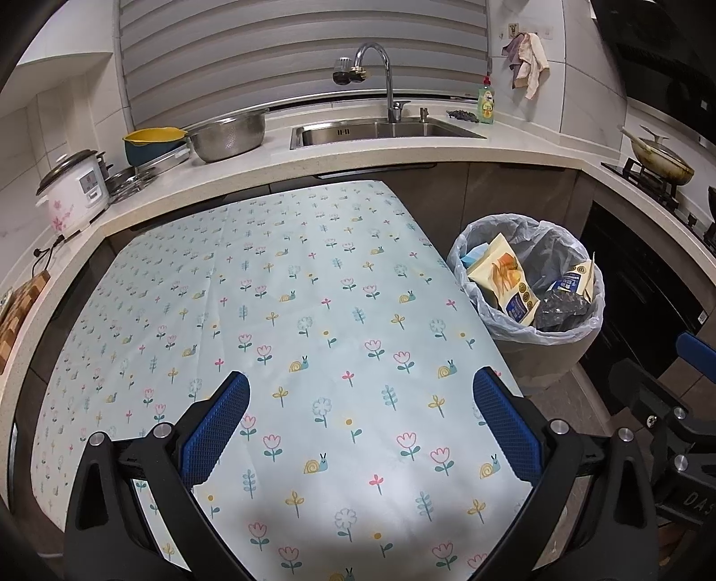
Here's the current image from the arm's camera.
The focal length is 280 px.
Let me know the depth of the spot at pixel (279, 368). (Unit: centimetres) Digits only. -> 24.7
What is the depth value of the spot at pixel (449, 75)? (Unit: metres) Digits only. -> 0.932
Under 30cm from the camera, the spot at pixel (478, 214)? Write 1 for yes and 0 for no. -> 0
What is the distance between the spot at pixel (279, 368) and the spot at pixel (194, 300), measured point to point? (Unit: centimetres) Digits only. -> 18.2
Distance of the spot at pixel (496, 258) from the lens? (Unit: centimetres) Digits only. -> 35.8
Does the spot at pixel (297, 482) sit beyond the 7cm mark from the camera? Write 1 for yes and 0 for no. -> 1
